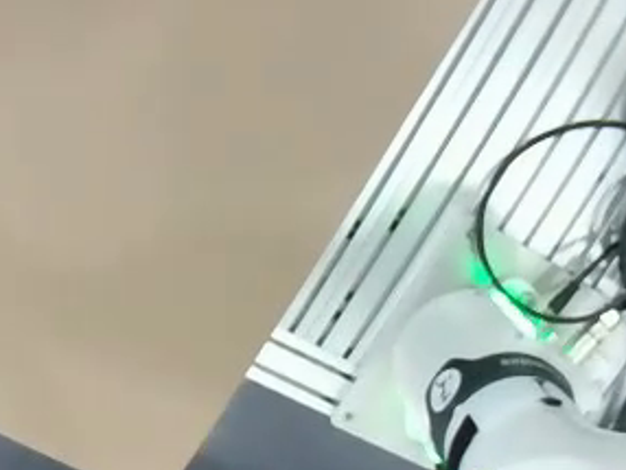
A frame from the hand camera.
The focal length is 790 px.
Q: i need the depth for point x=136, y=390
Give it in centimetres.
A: 58.3 centimetres
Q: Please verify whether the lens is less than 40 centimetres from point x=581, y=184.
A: no
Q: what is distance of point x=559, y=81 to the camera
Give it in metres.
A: 0.686 metres
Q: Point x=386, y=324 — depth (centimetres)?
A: 73.9 centimetres
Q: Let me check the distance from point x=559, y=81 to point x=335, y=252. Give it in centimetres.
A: 25.5 centimetres
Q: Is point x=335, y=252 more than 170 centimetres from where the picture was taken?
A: no
